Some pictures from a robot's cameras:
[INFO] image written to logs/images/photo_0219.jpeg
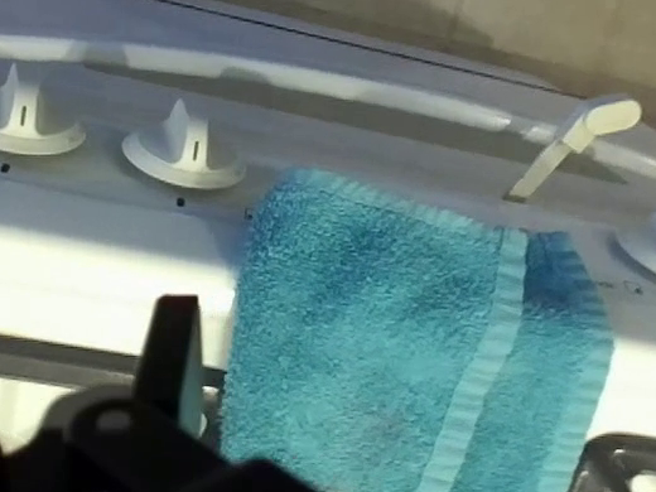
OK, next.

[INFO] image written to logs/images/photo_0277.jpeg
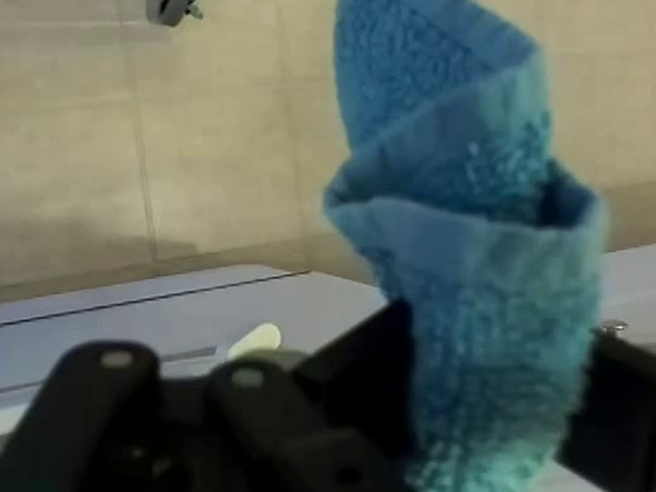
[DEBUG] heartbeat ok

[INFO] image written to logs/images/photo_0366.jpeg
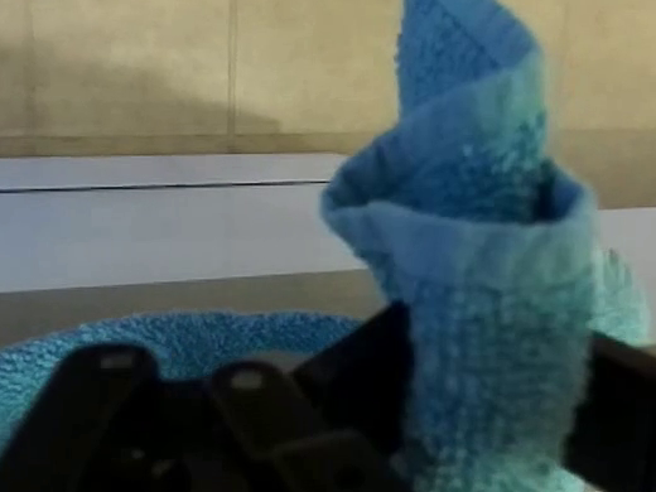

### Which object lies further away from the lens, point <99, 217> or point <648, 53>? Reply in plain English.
Of the two, point <99, 217> and point <648, 53>, the farther is point <648, 53>.

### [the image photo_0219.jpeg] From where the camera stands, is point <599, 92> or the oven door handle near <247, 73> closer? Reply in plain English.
Of point <599, 92> and the oven door handle near <247, 73>, the camera is closer to the oven door handle near <247, 73>.

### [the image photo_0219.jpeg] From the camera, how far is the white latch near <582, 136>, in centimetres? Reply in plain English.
Looking through the camera, the white latch near <582, 136> is about 50.0 centimeters away.

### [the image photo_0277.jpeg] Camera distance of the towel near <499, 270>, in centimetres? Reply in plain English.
From the look of it, the towel near <499, 270> is 13.4 centimeters from the camera.

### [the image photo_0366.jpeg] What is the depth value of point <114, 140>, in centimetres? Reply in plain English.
The z-distance from the camera to point <114, 140> is 104.7 centimeters.

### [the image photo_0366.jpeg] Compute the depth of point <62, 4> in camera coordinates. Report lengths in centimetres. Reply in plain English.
The distance between the camera and point <62, 4> comes out to 99.3 centimeters.

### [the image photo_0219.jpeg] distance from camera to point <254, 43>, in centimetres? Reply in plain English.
Along the camera's viewing axis, point <254, 43> is 89.6 centimeters out.

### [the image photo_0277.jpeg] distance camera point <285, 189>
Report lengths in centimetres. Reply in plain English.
The depth of point <285, 189> is 134.8 centimeters.

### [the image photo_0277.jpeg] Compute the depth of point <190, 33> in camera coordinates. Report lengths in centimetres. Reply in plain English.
The depth of point <190, 33> is 127.8 centimeters.

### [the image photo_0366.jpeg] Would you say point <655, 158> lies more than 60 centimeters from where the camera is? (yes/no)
Yes.

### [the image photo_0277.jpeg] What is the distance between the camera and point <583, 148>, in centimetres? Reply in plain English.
Point <583, 148> is at a depth of 155.0 centimeters.

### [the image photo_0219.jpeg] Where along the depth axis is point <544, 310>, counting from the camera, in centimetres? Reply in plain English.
Point <544, 310> has a depth from the camera of 40.1 centimeters.

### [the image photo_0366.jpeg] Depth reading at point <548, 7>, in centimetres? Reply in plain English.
Seen from the camera, point <548, 7> lies at a depth of 120.4 centimeters.

